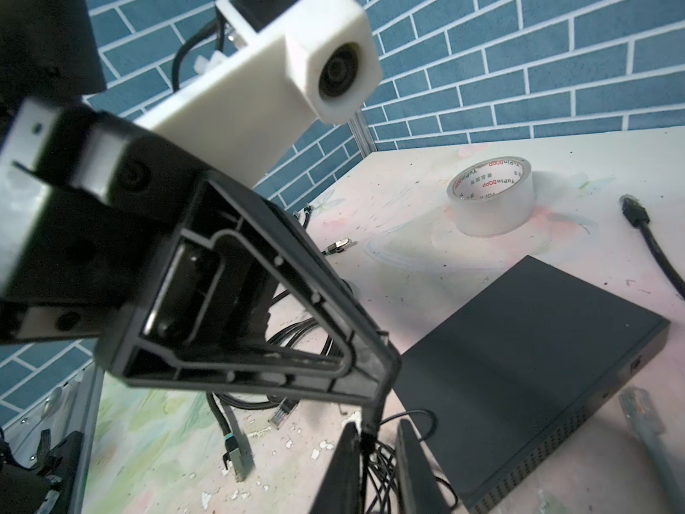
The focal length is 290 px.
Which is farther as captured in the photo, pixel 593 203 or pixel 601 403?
pixel 593 203

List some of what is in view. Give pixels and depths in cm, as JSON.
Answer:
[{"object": "switch", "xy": [525, 339], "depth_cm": 18.8}]

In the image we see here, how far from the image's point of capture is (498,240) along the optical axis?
0.306 meters

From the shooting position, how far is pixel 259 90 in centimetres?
10.4

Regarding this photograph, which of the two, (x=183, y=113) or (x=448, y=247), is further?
(x=448, y=247)

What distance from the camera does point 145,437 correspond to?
36.2cm

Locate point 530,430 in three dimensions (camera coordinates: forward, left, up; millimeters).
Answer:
(149, -107, -92)

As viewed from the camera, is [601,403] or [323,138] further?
[323,138]

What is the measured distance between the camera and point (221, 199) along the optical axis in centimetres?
8.9

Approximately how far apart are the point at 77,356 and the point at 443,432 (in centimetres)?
70.4

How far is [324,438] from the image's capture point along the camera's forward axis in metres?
0.240

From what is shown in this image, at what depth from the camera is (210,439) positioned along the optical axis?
1.002 ft

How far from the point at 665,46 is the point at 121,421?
794mm

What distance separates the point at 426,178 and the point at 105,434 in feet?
1.911

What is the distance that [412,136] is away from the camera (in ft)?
2.245

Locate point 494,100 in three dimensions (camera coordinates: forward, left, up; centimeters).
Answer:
(48.4, -26.6, 25.4)

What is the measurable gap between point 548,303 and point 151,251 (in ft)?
0.776

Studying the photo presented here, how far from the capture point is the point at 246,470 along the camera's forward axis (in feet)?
0.839
